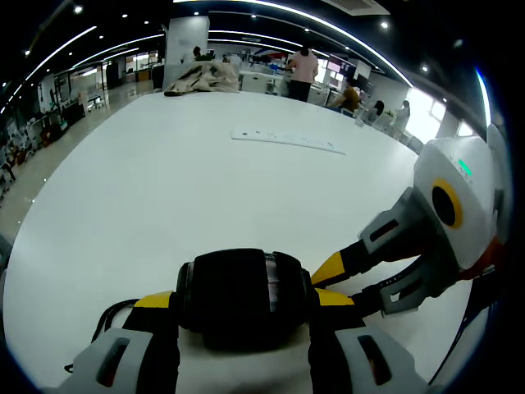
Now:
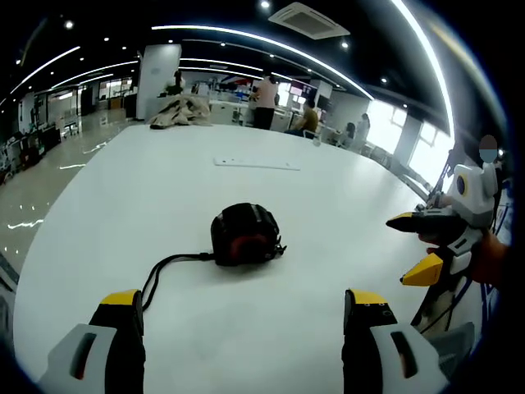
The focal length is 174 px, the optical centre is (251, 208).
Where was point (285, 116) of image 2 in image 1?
[321, 92]
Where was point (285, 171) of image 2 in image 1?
[326, 153]
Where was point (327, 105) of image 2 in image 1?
[366, 86]
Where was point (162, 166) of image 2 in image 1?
[159, 140]
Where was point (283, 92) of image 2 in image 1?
[320, 68]
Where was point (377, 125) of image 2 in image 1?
[416, 116]
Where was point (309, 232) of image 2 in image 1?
hidden
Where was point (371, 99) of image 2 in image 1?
[410, 87]
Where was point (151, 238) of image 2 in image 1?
[113, 258]
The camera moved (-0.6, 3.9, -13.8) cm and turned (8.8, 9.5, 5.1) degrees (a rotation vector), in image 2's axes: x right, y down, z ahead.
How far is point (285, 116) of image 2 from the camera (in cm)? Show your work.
Same point in image 1: (321, 92)
Lens distortion: too large to triangulate
Depth by eye ≈ 312.9 cm
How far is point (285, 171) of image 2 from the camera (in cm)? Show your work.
Same point in image 1: (326, 153)
Lens distortion: too large to triangulate
Depth by eye ≈ 55.9 cm
